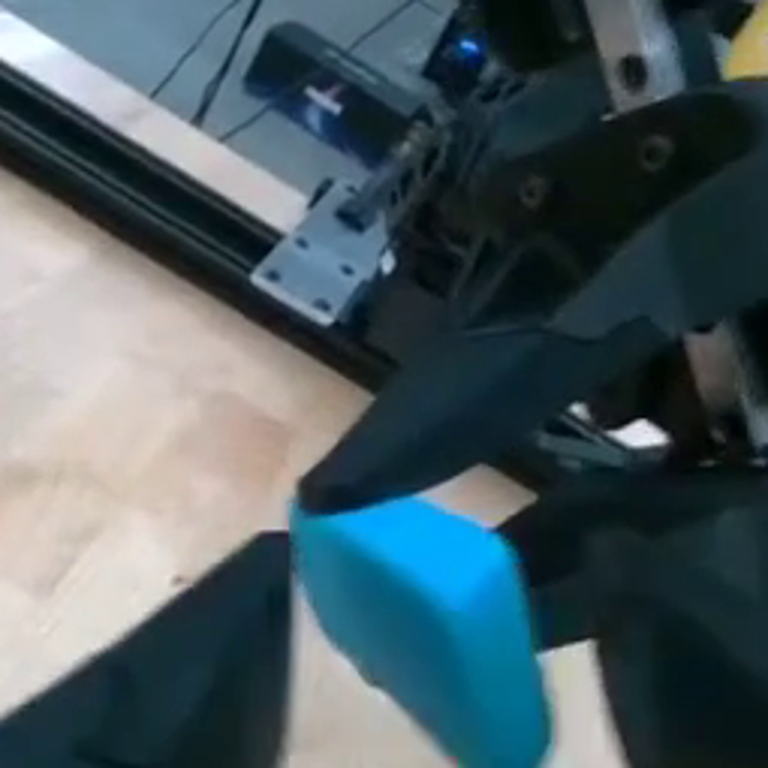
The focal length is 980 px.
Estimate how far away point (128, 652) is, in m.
0.075
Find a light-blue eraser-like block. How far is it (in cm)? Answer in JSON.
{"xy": [408, 573], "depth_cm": 9.8}
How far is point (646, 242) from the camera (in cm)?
13.5
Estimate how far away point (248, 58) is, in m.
3.270
